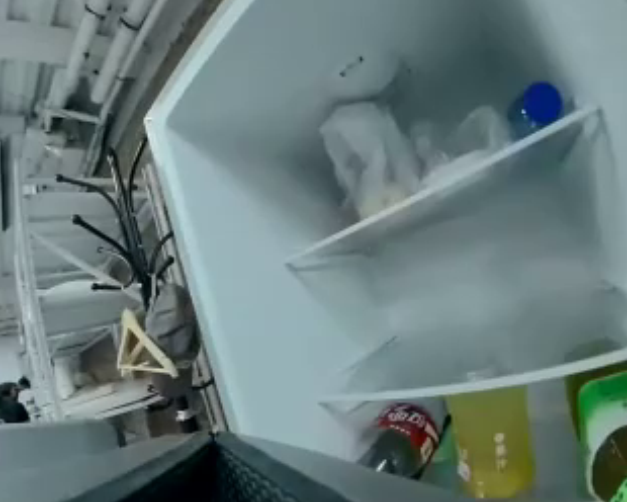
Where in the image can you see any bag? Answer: (369, 158)
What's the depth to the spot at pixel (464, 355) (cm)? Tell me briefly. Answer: Roughly 58 centimeters from the viewpoint.
